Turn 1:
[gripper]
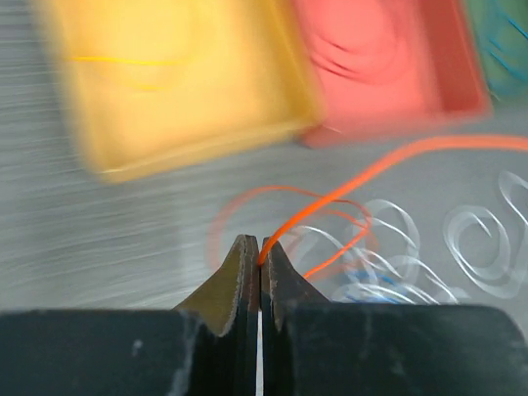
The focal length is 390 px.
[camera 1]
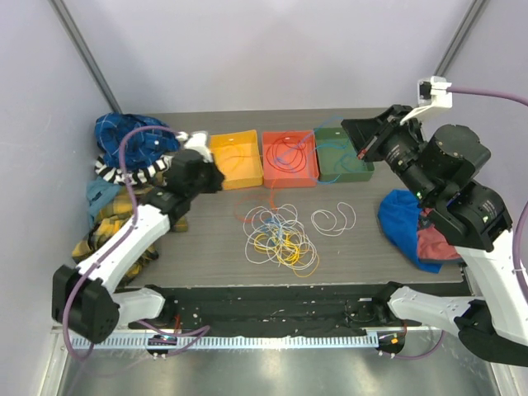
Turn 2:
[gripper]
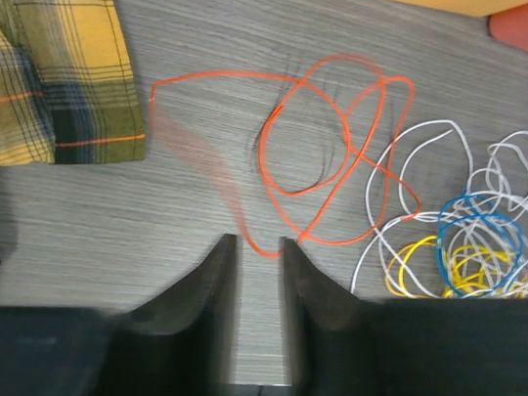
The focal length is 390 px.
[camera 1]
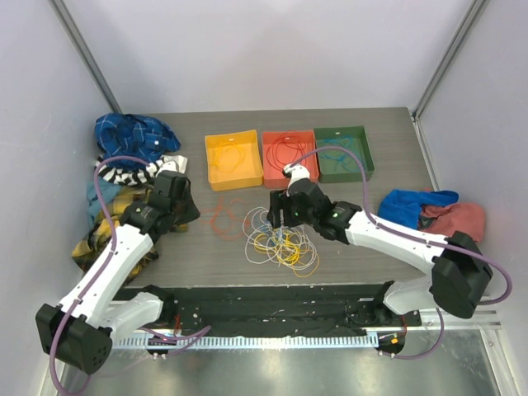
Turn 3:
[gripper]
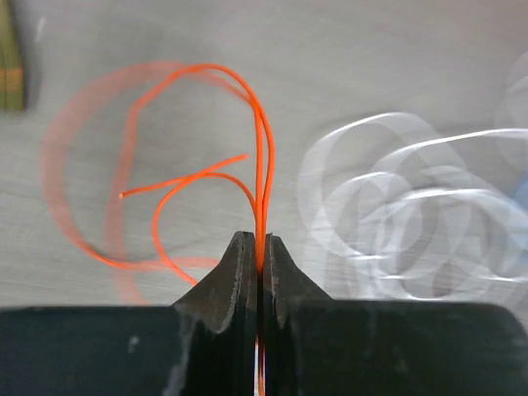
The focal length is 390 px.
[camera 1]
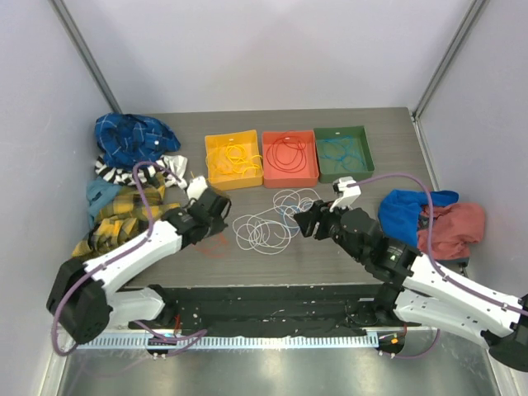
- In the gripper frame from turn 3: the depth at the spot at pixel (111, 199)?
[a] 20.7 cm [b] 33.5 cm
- [a]
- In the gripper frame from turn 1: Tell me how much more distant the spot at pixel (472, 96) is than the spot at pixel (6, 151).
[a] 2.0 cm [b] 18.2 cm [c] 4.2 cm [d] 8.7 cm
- [d]
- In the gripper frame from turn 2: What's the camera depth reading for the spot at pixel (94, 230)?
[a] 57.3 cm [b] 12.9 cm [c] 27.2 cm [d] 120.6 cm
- [c]
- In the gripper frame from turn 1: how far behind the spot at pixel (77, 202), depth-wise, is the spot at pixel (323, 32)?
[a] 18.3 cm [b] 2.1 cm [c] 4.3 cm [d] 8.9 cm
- [d]
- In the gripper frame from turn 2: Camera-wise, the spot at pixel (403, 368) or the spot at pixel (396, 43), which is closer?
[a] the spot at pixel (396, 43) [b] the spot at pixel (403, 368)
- [b]
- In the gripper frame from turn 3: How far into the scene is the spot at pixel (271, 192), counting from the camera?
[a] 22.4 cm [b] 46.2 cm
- [a]
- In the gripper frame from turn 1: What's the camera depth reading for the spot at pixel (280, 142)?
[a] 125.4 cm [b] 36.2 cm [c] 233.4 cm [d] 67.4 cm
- [b]
